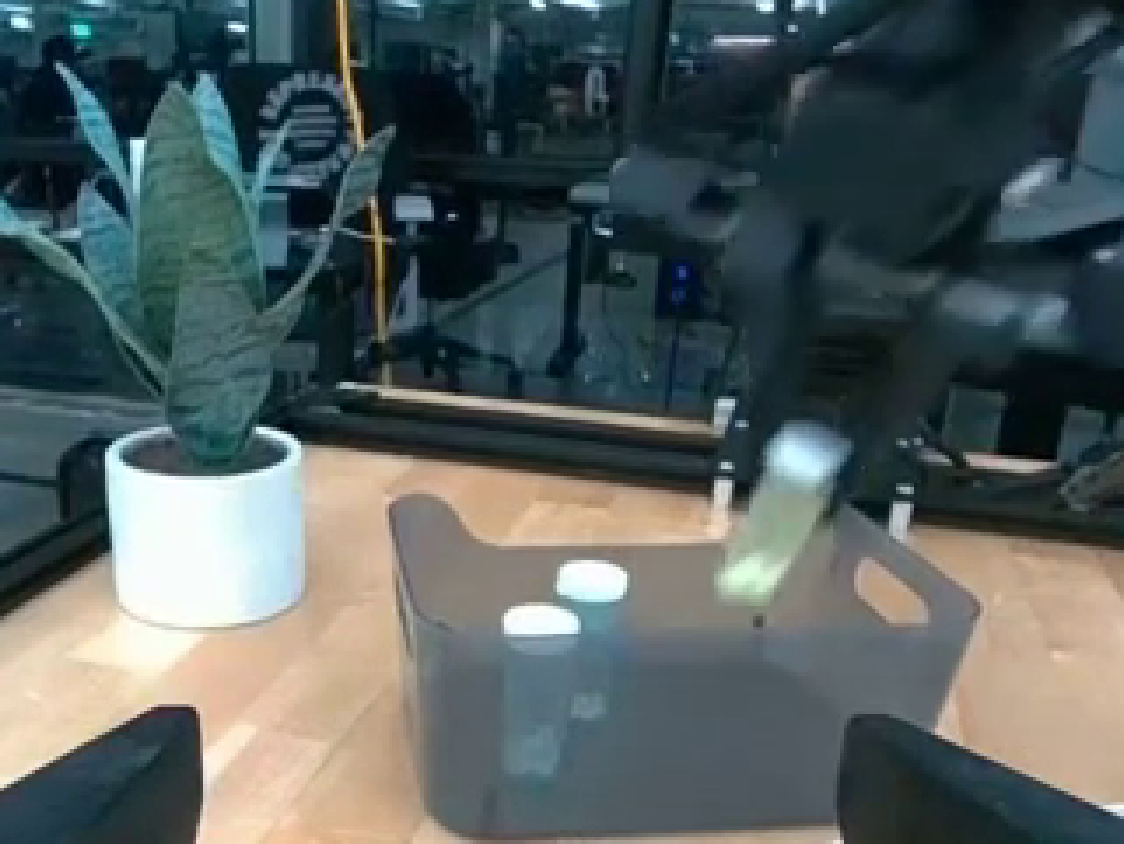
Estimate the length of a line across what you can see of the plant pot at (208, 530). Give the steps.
Physical size ≈ 9.4 cm
Opposite edges: (110, 528), (302, 528)
Size in the image = 302 − 110 = 192 px
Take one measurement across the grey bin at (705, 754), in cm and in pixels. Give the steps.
Physical size ≈ 18.3 cm
Opposite edges: (407, 665), (957, 665)
Size in the image = 957 − 407 = 550 px
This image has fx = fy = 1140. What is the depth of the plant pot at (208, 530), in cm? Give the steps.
Depth = focal length × physical size / size in the image = 1140 × 9.4 / 192 = 55.8 cm
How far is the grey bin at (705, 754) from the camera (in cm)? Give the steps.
Depth = focal length × physical size / size in the image = 1140 × 18.3 / 550 = 37.9 cm
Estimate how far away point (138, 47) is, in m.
3.266
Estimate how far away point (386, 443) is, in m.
0.838
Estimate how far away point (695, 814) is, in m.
0.392
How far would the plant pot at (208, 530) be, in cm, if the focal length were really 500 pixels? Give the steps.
Depth = focal length × physical size / size in the image = 500 × 9.4 / 192 = 24.5 cm
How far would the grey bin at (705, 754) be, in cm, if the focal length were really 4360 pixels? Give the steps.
Depth = focal length × physical size / size in the image = 4360 × 18.3 / 550 = 145.1 cm
